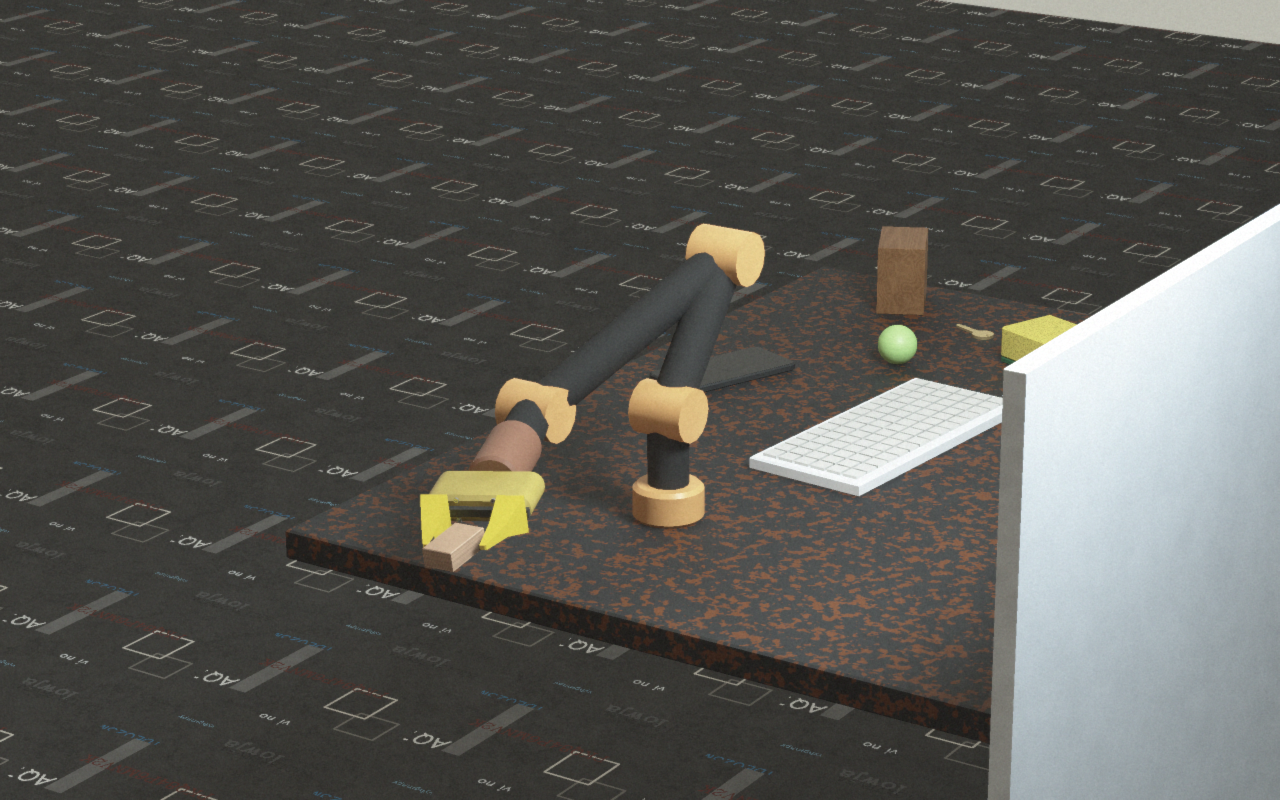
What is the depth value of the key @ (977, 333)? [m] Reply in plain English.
About 3.47 m from the camera.
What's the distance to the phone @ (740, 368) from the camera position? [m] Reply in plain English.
The phone @ (740, 368) sits about 3.35 m away.
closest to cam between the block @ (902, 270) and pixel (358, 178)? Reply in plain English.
Closer: the block @ (902, 270)
